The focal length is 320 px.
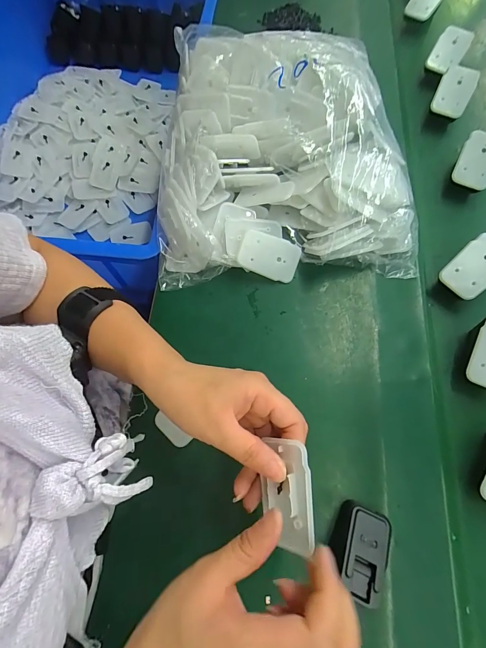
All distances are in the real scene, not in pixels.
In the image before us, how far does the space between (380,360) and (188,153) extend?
0.31 meters

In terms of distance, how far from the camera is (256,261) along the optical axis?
0.35m

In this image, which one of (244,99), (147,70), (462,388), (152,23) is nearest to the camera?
(462,388)

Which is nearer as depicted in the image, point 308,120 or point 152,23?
point 308,120

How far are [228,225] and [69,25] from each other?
1.980 ft

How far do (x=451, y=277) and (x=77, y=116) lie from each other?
645 millimetres

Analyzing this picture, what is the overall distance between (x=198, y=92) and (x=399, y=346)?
361mm

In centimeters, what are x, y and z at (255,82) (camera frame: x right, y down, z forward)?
(1.4, -26.7, 34.9)

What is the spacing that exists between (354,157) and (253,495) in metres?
0.34

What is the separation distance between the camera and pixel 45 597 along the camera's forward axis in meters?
0.16

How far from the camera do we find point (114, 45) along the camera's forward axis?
593 mm

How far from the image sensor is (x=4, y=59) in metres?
0.71

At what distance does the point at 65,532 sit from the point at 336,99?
0.44 metres

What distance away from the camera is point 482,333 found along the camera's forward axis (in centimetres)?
29.4

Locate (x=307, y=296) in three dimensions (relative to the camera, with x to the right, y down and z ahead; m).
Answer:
(0.072, -0.031, 0.352)

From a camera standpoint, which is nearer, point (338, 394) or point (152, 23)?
point (338, 394)

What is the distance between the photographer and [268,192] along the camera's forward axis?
1.174 feet

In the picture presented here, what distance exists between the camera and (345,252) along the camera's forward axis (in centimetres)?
33.2

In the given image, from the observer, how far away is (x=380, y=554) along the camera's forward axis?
24.4 centimetres

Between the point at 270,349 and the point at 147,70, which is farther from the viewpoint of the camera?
the point at 147,70

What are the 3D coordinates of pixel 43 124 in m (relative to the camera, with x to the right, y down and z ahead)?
(-0.343, -0.342, 0.542)

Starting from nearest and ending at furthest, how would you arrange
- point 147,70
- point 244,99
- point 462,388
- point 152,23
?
1. point 462,388
2. point 244,99
3. point 152,23
4. point 147,70

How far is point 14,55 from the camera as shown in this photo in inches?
27.12
